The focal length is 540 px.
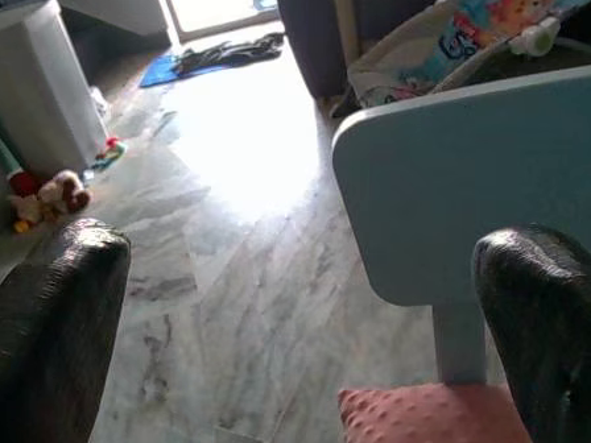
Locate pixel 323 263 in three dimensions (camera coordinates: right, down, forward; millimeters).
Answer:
(66, 99, 1254)

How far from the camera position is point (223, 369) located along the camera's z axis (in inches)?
42.26

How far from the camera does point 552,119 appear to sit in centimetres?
40.3

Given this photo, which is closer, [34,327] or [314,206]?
[34,327]

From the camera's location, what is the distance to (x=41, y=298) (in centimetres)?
6.9

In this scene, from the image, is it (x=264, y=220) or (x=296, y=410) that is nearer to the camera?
(x=296, y=410)

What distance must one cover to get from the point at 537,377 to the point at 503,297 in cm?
1.5

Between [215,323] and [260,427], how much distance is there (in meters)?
0.281

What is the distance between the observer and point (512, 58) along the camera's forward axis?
1.302 m

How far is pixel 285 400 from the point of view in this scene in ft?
3.260

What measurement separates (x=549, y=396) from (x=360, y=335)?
1014mm

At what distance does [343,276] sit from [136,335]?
486 millimetres

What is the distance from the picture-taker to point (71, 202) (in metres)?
1.659

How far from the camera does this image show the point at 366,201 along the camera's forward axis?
0.457m

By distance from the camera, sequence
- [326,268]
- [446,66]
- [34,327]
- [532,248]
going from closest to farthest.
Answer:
[34,327] < [532,248] < [326,268] < [446,66]

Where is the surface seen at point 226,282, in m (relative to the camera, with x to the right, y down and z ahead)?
(-0.164, 0.148, 1.269)

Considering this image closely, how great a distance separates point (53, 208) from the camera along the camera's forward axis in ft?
5.449

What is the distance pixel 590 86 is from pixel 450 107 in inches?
3.75

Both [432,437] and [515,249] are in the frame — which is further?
[432,437]

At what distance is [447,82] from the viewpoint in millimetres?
1288

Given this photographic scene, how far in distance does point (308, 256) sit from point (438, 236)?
0.828 metres

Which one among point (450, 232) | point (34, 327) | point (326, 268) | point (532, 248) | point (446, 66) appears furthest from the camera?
point (446, 66)

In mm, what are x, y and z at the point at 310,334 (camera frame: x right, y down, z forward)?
(31, 232, 1098)
